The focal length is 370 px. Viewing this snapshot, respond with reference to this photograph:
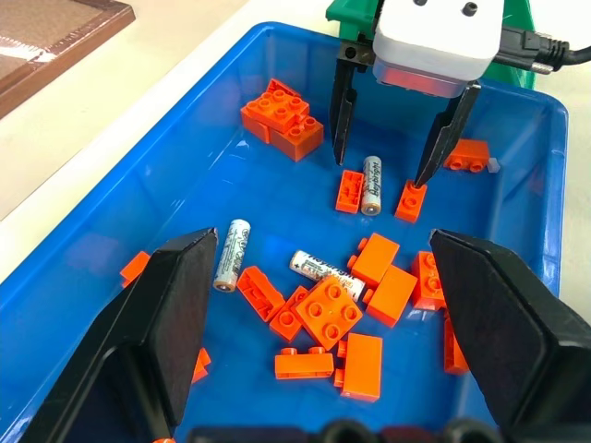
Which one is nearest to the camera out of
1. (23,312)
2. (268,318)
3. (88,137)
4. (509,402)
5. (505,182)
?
(509,402)

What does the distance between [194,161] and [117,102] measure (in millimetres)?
131

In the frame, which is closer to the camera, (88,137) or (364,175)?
(364,175)

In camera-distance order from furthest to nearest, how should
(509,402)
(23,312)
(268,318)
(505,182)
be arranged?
1. (505,182)
2. (268,318)
3. (23,312)
4. (509,402)

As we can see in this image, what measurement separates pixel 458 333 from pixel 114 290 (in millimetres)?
200

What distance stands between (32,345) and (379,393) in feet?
0.58

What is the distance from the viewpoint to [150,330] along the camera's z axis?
0.06m

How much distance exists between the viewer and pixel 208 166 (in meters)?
0.27

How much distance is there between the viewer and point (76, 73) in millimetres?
348

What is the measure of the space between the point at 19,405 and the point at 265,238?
0.16 meters

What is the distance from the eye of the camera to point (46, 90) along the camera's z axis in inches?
13.10

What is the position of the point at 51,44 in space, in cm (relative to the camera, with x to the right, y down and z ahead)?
(-23.7, -17.5, 35.2)

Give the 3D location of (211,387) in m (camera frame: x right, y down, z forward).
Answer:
(-0.044, 0.087, 0.193)

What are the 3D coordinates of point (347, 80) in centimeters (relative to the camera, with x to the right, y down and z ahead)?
(3.4, -9.0, 22.9)

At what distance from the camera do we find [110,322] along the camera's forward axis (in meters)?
0.06

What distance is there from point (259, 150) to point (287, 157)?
0.02m

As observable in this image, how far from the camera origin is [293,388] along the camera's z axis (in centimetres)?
19.3

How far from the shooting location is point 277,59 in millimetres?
300

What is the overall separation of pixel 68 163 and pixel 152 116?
0.250 ft

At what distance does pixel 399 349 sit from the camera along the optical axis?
0.20 meters

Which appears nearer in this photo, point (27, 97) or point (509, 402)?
point (509, 402)

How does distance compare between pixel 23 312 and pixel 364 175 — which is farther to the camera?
pixel 364 175

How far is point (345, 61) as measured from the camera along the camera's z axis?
21.6 cm
